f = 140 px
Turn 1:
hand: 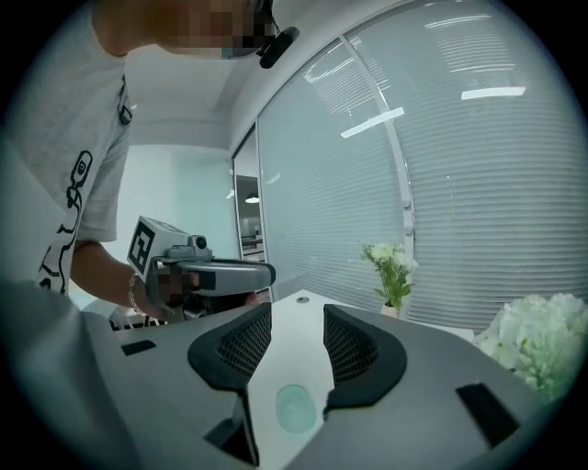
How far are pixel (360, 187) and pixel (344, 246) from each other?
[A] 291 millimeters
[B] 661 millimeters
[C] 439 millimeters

A

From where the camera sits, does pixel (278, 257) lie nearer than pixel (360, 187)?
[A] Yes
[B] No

B

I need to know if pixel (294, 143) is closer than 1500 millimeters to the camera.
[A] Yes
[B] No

A

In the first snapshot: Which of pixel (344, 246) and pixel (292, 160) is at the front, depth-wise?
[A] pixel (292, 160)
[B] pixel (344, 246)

B

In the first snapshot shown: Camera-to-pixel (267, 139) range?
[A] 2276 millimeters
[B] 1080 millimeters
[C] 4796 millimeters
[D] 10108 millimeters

B

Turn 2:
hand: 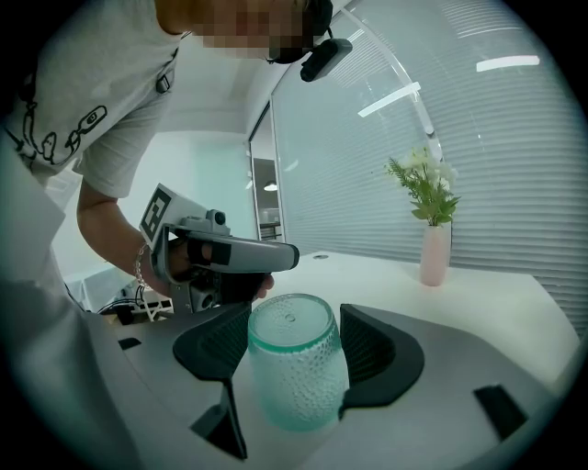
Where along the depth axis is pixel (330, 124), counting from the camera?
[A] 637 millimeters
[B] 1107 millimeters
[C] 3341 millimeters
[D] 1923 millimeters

A

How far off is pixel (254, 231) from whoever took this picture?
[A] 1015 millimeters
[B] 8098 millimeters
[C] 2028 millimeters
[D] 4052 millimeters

C

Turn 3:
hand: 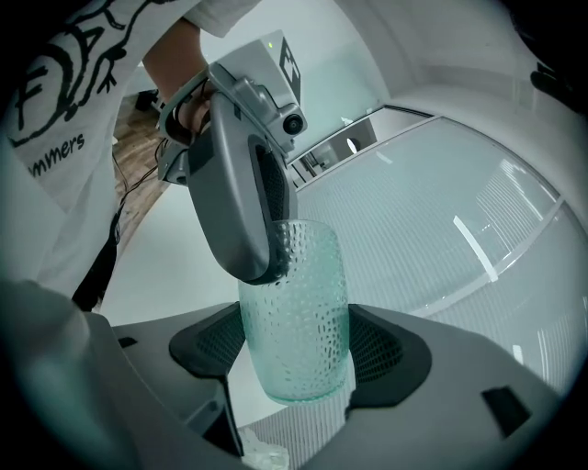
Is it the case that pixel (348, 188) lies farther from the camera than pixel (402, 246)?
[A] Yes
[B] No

A

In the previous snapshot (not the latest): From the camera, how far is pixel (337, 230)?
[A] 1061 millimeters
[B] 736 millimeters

B

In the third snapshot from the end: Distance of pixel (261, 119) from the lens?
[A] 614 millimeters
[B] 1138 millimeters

B

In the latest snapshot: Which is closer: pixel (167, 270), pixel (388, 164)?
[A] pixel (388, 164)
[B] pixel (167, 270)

B

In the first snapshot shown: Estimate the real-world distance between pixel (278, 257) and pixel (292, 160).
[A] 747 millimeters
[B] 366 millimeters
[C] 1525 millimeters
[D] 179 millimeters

A

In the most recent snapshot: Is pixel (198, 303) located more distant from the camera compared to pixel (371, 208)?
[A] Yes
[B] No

B

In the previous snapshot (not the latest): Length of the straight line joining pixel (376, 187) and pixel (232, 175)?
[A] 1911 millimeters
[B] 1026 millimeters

A

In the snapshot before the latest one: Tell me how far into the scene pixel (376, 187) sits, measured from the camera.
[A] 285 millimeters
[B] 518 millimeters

B

